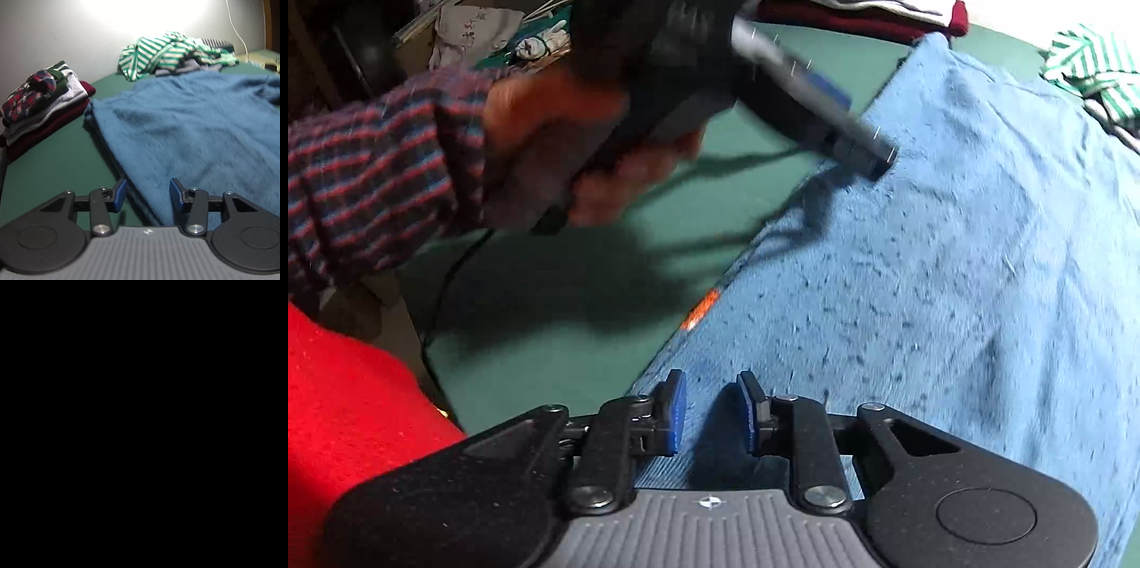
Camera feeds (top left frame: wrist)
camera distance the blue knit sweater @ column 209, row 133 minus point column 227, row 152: 2.5 centimeters.
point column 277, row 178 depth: 11.9 centimeters.
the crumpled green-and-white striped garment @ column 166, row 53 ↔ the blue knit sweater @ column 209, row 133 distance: 31.0 centimeters.
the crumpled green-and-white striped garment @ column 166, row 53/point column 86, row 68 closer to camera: The crumpled green-and-white striped garment @ column 166, row 53.
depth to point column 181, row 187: 11.4 centimeters.
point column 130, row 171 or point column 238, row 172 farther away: Point column 130, row 171.
